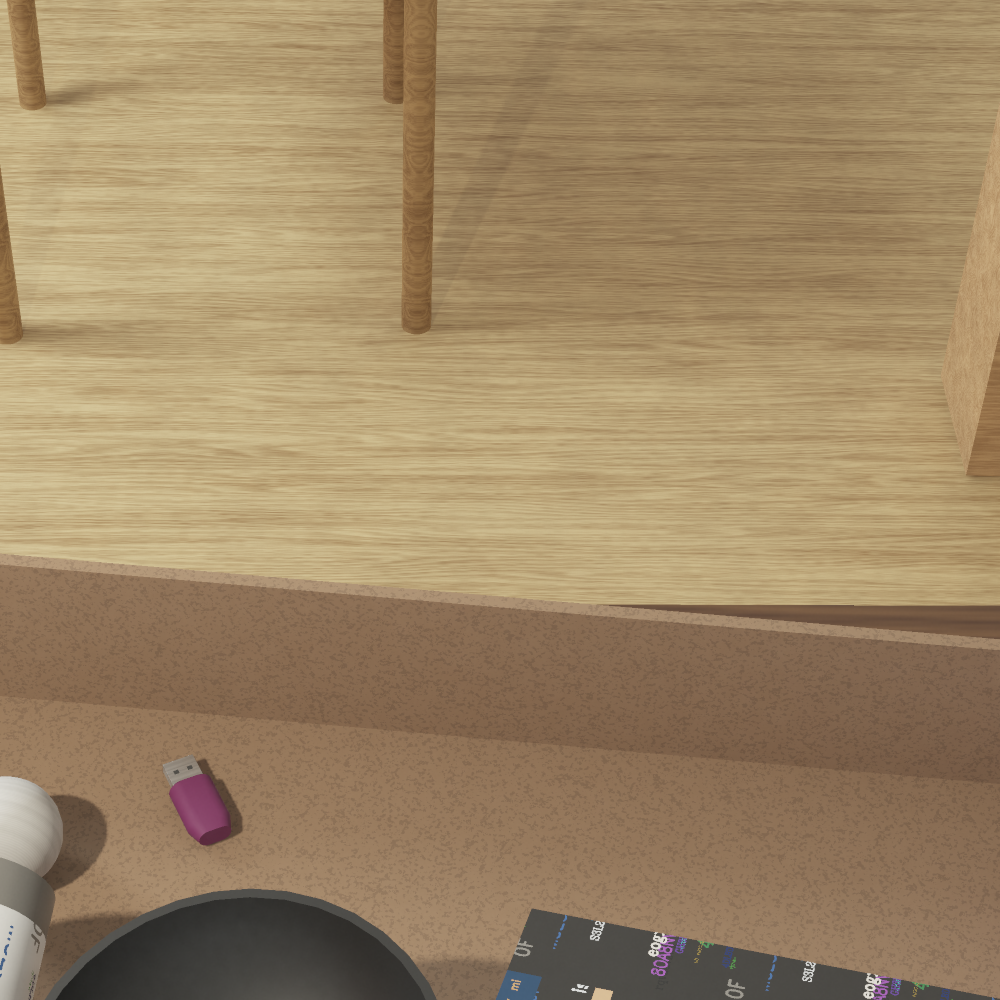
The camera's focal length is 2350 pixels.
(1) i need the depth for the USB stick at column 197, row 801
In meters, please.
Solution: Around 0.85 metres.
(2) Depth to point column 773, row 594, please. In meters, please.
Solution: Around 1.98 metres.
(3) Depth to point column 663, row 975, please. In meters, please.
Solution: Around 0.72 metres.
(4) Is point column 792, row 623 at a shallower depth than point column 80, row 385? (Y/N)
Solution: Y.
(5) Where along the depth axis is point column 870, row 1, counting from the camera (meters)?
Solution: Around 2.66 metres.
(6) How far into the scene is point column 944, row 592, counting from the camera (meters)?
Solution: Around 1.99 metres.
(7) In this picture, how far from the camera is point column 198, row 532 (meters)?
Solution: Around 2.01 metres.
